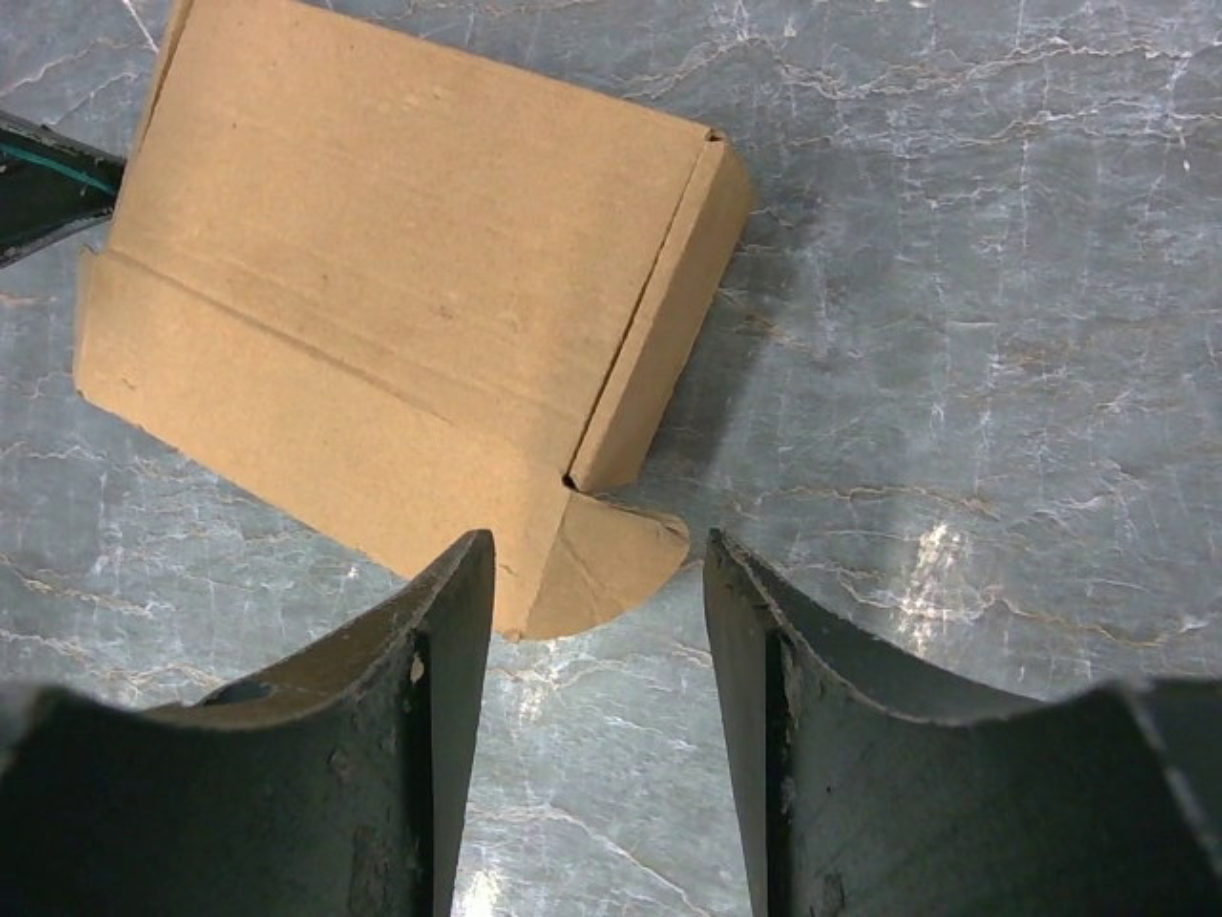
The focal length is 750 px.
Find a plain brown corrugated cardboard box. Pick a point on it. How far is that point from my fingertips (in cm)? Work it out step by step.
Where the fingertips would meet: pixel (596, 551), depth: about 14.9 cm
Plain brown corrugated cardboard box: pixel (405, 276), depth: about 20.1 cm
Forward = object depth - fingertip depth = 20.1 - 14.9 = 5.2 cm
Right of the fingertips: about -5.2 cm
Down from the fingertips: about -6.8 cm
Distance = sqrt(forward^2 + right^2 + down^2) = sqrt(5.2^2 + (-5.2)^2 + (-6.8)^2) = 10.0 cm
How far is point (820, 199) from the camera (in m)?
0.217
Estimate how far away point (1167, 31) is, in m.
0.190
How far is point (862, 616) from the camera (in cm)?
21.5
